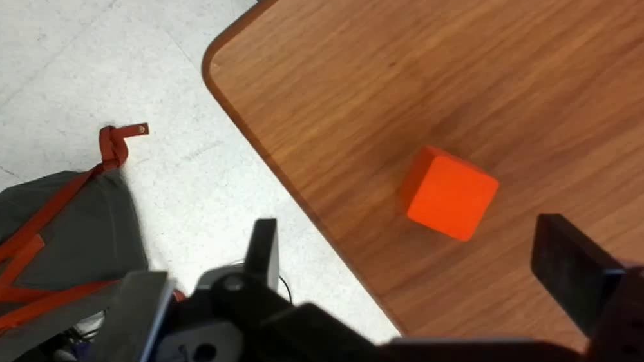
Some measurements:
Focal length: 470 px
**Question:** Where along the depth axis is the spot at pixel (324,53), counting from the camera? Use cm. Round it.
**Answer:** 21

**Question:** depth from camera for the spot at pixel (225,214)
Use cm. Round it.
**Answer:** 102

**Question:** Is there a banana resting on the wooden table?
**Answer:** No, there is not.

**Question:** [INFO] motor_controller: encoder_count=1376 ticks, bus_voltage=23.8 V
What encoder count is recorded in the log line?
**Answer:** 1376 ticks.

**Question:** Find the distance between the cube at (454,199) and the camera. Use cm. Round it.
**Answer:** 19

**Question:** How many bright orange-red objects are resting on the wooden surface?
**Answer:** One.

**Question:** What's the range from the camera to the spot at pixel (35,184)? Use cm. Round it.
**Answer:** 88

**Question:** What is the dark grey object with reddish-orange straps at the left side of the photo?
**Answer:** It appears to be a bag, such as a backpack.

